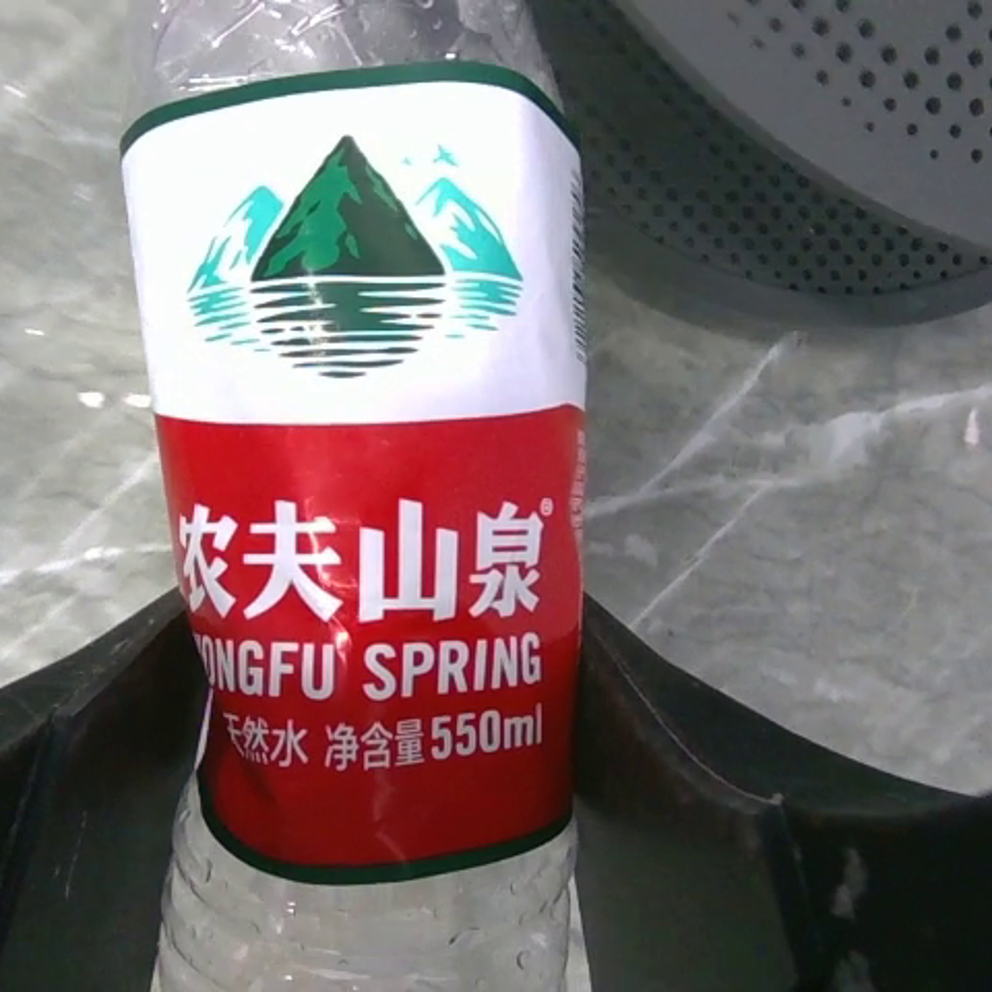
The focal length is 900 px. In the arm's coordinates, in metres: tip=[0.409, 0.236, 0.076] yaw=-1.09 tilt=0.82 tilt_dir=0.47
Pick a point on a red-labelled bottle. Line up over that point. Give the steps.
Red-labelled bottle: at (358, 600)
Going straight down, the gripper lands at: (378, 604)
Gap right in the image ≈ -0.001 m
Gap up in the image ≈ 0.009 m
Image right, in the arm's axes = (cos(yaw), sin(yaw)) = (cos(-1.09), sin(-1.09)) = (0.462, -0.887)
Image up, in the arm's axes = (-sin(yaw), cos(yaw)) = (0.887, 0.462)
Move = gap right × image right + gap up × image up = -0.001 × (0.462, -0.887) + 0.009 × (0.887, 0.462) = (0.008, 0.005) m
Target = tip + move = (0.409, 0.236) + (0.008, 0.005) = (0.417, 0.241) m
Length of the move = √(0.008² + 0.005²) = 0.009 m
Lined up to begin with (within 0.02 m)? 0.009 < 0.02, so yes
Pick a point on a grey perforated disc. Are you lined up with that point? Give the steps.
Grey perforated disc: at (926, 125)
Going straight down, the gripper lands at: (378, 604)
Gap right in the image ≈ 0.086 m
Gap up in the image ≈ 0.077 m
Image right, in the arm's axes = (cos(yaw), sin(yaw)) = (cos(-1.09), sin(-1.09)) = (0.462, -0.887)
Image up, in the arm's axes = (-sin(yaw), cos(yaw)) = (0.887, 0.462)
Move = gap right × image right + gap up × image up = 0.086 × (0.462, -0.887) + 0.077 × (0.887, 0.462) = (0.108, -0.041) m
Target = tip + move = (0.409, 0.236) + (0.108, -0.041) = (0.517, 0.195) m
Length of the move = √(0.108² + (-0.041)²) = 0.116 m
Lined up (within 0.02 m)? 0.116 ≥ 0.02, so no
